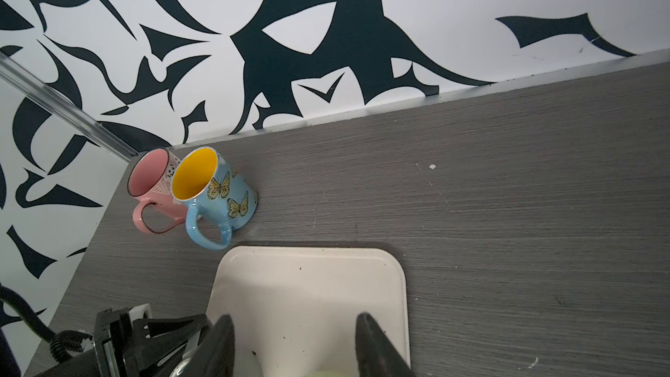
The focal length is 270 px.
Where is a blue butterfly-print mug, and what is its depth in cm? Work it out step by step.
Position in the image: (209, 187)
Edge pixels: (176, 169), (239, 228)
Apparent size = √((239 − 176)² + (228 − 169)²) = 86 px
True size ≈ 12.7 cm
Depth = focal length × true size / apparent size = 270 × 12.7 / 86 = 39.9 cm
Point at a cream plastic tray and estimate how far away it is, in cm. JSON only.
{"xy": [292, 295], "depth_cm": 35.7}
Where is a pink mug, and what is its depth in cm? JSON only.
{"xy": [143, 177], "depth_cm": 45.2}
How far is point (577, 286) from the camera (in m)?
0.251
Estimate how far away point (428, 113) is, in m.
0.411
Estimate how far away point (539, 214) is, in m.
0.291
